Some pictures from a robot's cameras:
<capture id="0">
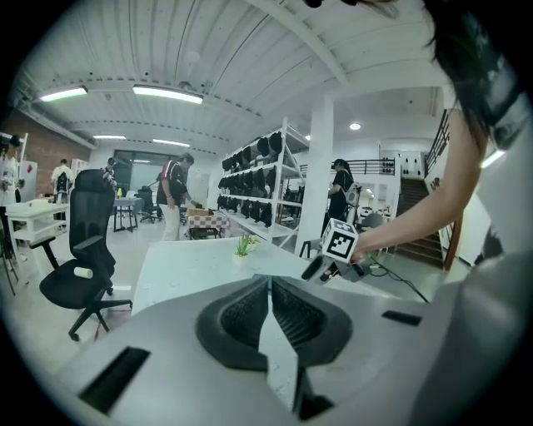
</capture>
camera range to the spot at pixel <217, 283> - 0.3 metres.
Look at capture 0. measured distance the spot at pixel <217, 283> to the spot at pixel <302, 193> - 1.6 metres.
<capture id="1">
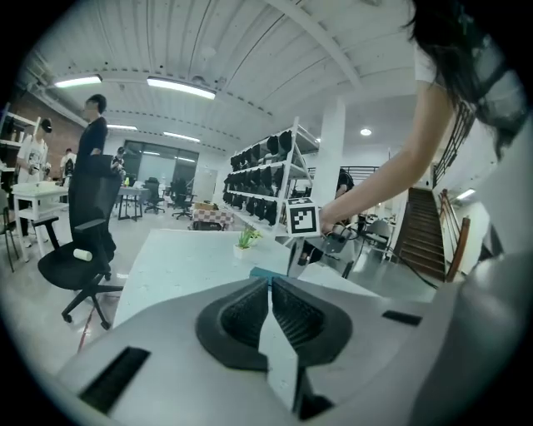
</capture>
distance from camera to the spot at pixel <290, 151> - 1.3 metres.
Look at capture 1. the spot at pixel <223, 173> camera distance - 4.9 metres.
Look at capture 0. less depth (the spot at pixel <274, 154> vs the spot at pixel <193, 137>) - The spot at pixel <274, 154>.
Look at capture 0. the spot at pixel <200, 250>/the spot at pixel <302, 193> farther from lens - The spot at pixel <302, 193>.
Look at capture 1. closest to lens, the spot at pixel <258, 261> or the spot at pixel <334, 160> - The spot at pixel <258, 261>.
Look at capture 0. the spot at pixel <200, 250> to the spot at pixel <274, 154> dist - 1.4 metres.
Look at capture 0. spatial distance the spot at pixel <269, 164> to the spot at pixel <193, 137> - 3.9 metres.
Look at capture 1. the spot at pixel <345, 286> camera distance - 0.4 metres.
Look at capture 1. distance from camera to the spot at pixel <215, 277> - 0.3 metres.
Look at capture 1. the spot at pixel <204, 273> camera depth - 0.3 metres.
